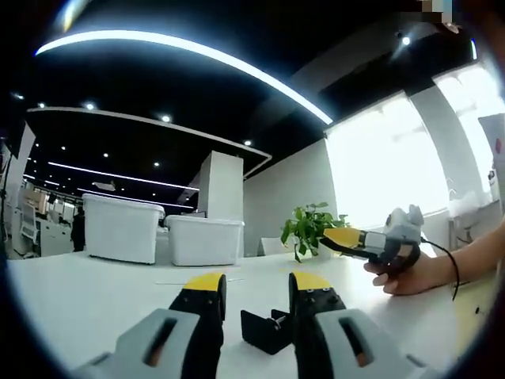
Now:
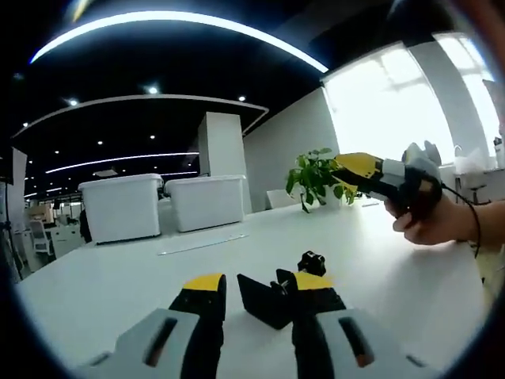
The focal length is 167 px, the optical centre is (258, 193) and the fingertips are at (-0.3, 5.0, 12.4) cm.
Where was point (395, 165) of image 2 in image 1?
[377, 237]
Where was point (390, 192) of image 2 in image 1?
[371, 258]
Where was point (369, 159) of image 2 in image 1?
[354, 233]
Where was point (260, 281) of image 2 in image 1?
[257, 314]
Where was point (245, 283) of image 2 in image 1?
[244, 316]
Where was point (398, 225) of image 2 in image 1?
[377, 282]
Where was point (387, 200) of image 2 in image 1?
[368, 263]
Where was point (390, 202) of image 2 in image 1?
[371, 264]
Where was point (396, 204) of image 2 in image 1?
[377, 265]
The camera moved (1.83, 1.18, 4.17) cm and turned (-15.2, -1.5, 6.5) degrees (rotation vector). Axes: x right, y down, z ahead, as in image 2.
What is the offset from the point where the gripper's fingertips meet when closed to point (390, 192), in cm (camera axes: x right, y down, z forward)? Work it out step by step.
In image 1: (371, 258)
Lens distortion: too large to triangulate
Estimated depth ≈ 18.2 cm
Right of the camera ≈ 18.7 cm
Down from the camera ≈ -0.2 cm
Offset = (right, down, depth) - fingertips = (18.7, -0.2, 18.2) - (-0.3, 5.0, 12.4) = (19.0, -5.2, 5.8) cm
Between the fingers? no
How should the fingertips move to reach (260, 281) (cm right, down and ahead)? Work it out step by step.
In image 1: (257, 314)
Lens distortion: too large to triangulate
Estimated depth ≈ 21.6 cm
Right of the camera ≈ 0.3 cm
Down from the camera ≈ 12.6 cm
Offset = (right, down, depth) - fingertips = (0.3, 12.6, 21.6) - (-0.3, 5.0, 12.4) = (0.6, 7.6, 9.2) cm
Between the fingers? no
